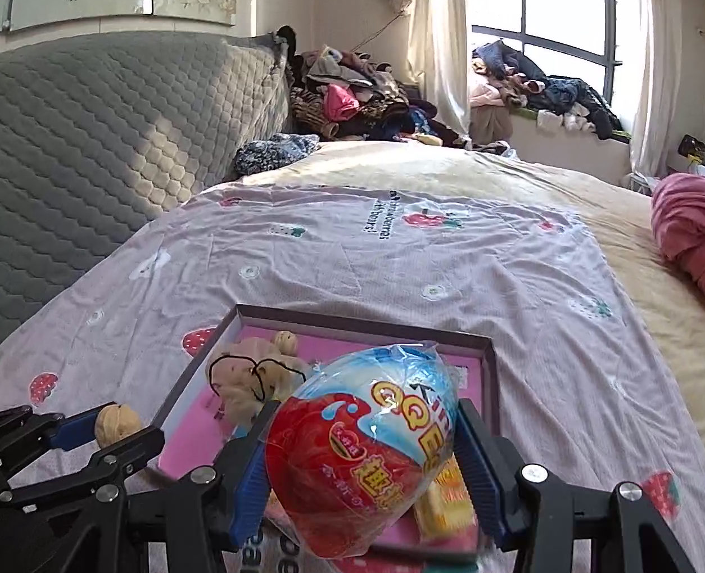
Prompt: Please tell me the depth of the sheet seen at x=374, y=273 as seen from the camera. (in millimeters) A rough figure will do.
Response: 493

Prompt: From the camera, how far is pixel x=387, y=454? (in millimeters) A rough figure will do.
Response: 80

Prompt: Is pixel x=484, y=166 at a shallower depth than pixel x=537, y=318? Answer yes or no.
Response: no

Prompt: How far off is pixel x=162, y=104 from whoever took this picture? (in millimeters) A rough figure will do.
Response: 794

